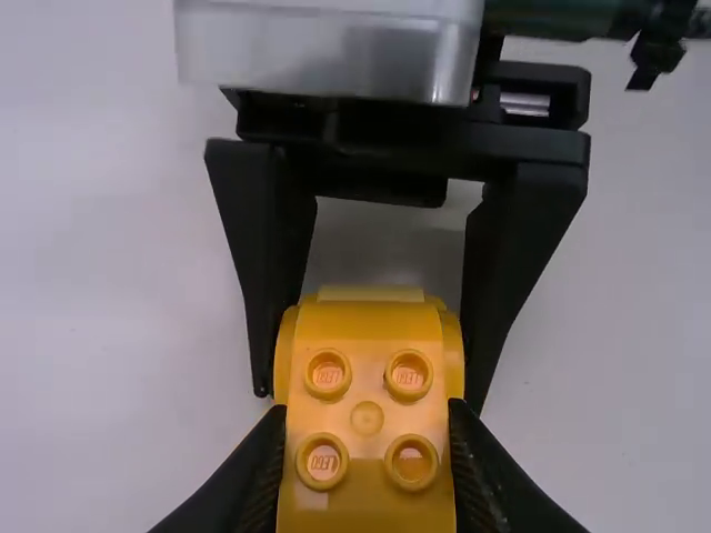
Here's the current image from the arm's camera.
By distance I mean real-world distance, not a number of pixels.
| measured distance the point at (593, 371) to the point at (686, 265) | 68 mm |
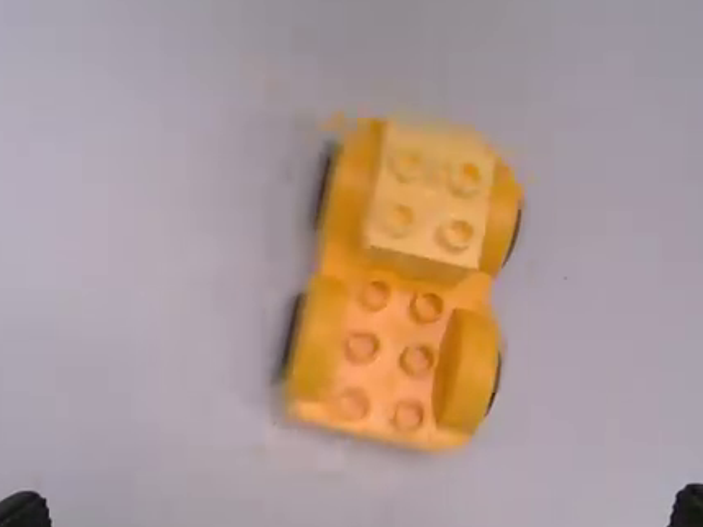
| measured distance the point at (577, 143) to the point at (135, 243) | 158 mm |
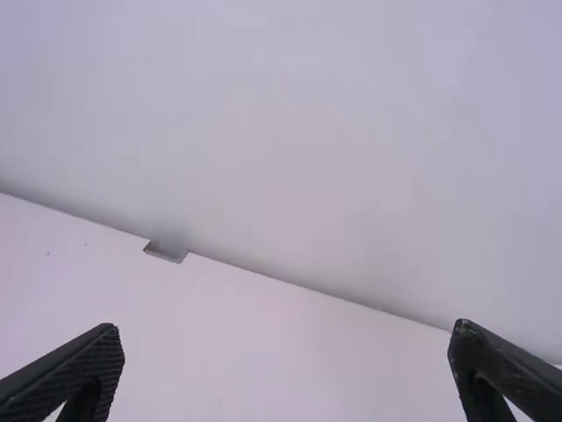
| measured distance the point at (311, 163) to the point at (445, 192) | 175 mm |
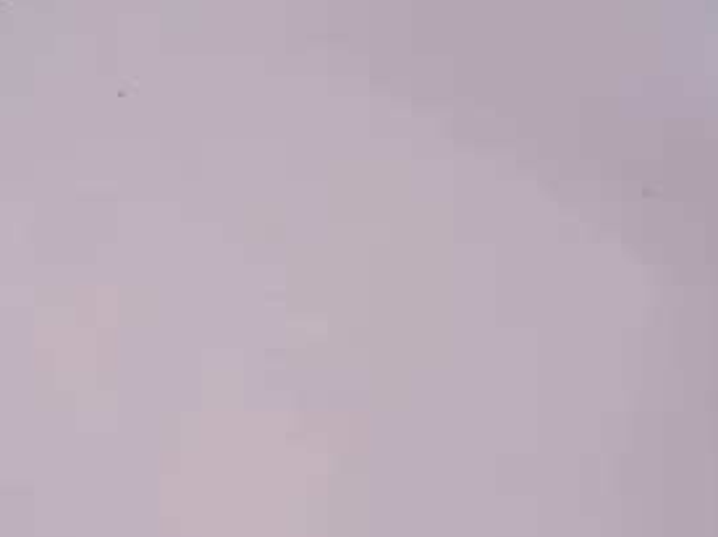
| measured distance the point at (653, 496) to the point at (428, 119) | 143 mm |
